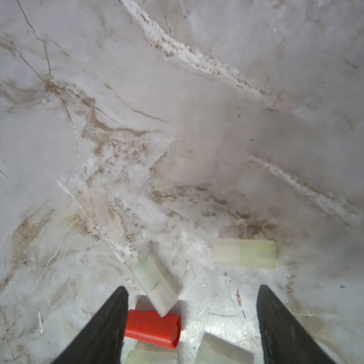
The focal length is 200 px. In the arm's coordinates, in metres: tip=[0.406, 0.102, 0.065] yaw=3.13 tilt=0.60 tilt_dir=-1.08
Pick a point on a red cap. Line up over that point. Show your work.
Red cap: at (152, 327)
Spot straight below the gripper: (211, 264)
Gap right in the image ≈ -0.038 m
Gap up in the image ≈ -0.037 m
Image right, in the arm's axes = (cos(yaw), sin(yaw)) = (cos(3.13), sin(3.13)) = (-1.000, 0.012)
Image up, in the arm's axes = (-sin(yaw), cos(yaw)) = (-0.012, -1.000)
Move = gap right * image right + gap up * image up = -0.038 * (-1.000, 0.012) + (-0.037) * (-0.012, -1.000) = (0.038, 0.037) m
Goal = tip + move = (0.406, 0.102) + (0.038, 0.037) = (0.444, 0.139) m
Length of the move = sqrt(0.038^2 + 0.037^2) = 0.053 m
Already lined up (within 0.02 m)? 0.053 >= 0.02, so no
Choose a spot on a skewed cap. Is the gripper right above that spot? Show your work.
Skewed cap: at (154, 281)
Spot straight below the gripper: (211, 264)
Gap right in the image ≈ -0.037 m
Gap up in the image ≈ -0.011 m
Image right, in the arm's axes = (cos(yaw), sin(yaw)) = (cos(3.13), sin(3.13)) = (-1.000, 0.012)
Image up, in the arm's axes = (-sin(yaw), cos(yaw)) = (-0.012, -1.000)
Move = gap right * image right + gap up * image up = -0.037 * (-1.000, 0.012) + (-0.011) * (-0.012, -1.000) = (0.037, 0.011) m
Goal = tip + move = (0.406, 0.102) + (0.037, 0.011) = (0.443, 0.113) m
Length of the move = sqrt(0.037^2 + 0.011^2) = 0.039 m
Lined up (within 0.02 m)? 0.039 >= 0.02, so no
